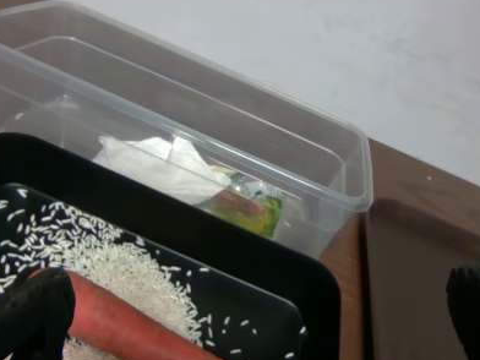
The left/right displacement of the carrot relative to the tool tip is 0.080 m to the left.
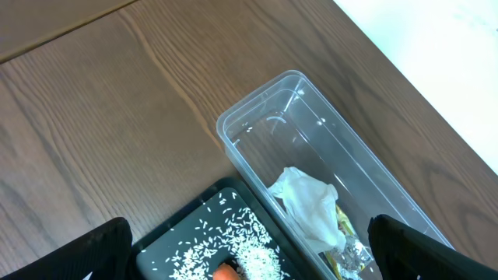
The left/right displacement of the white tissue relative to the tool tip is 0.083 m to the right.
